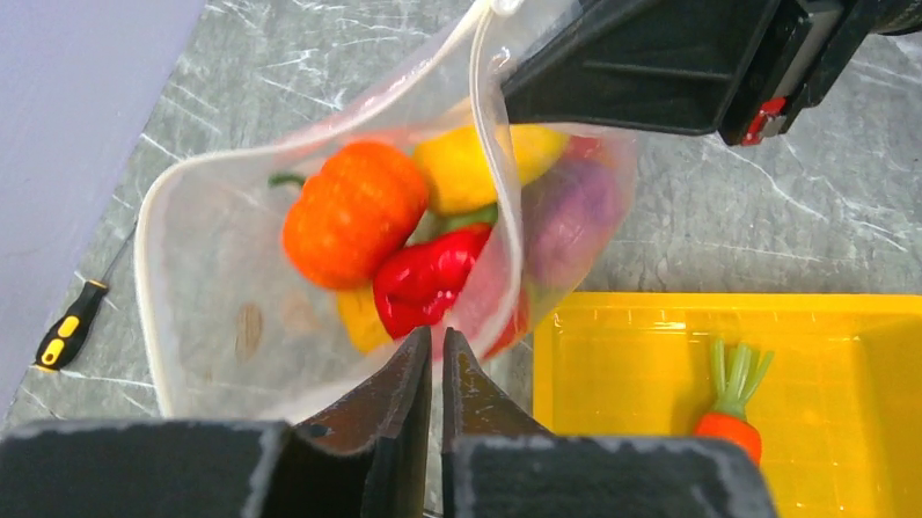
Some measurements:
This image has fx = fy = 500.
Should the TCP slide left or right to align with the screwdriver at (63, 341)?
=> left
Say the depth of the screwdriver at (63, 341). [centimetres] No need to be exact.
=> 43 cm
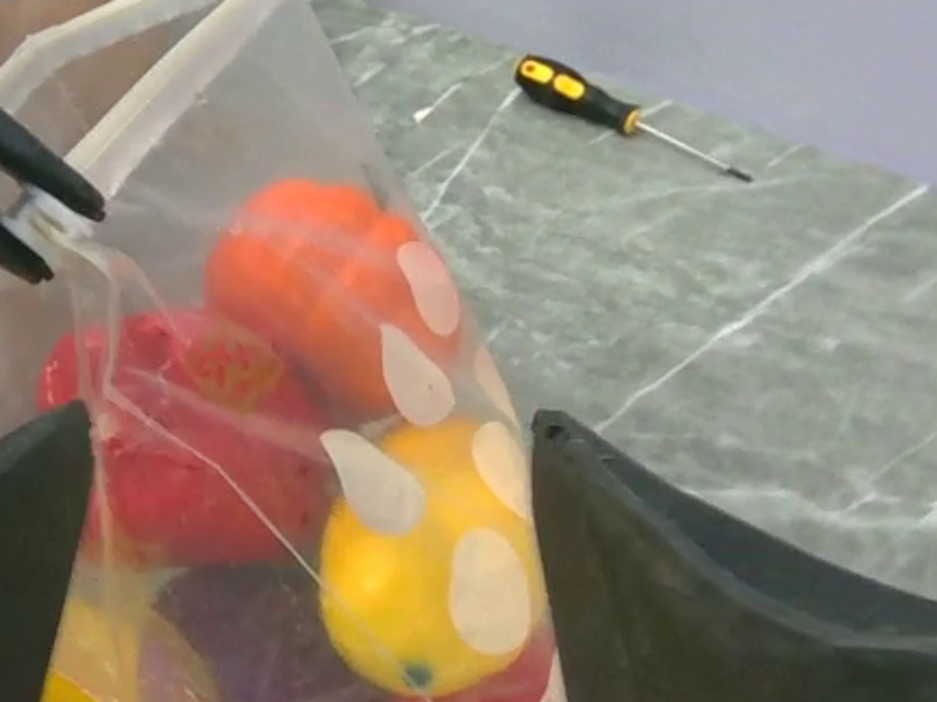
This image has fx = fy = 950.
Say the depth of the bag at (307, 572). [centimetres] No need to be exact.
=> 22 cm
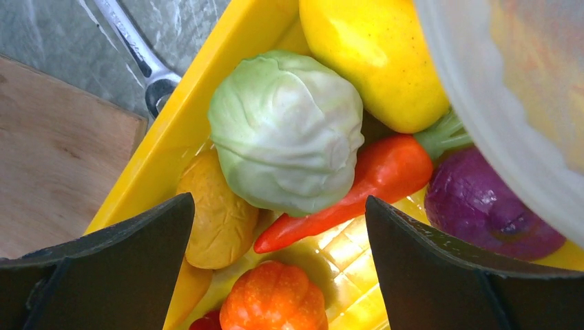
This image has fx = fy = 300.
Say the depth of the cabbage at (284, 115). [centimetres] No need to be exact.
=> 14 cm
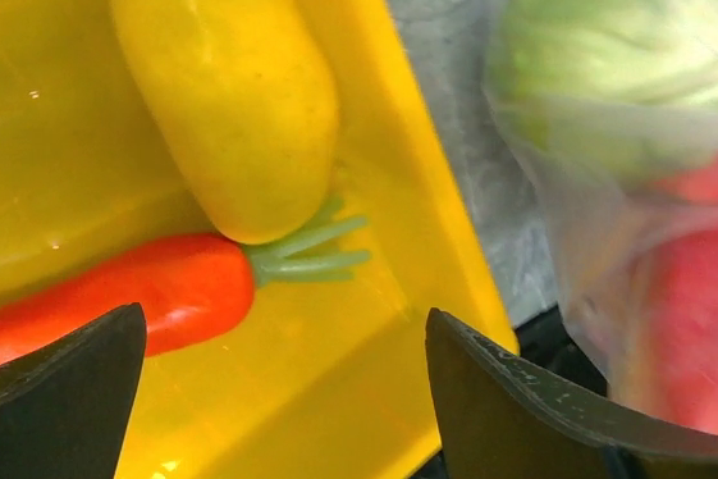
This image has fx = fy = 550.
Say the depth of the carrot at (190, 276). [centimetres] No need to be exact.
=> 19 cm
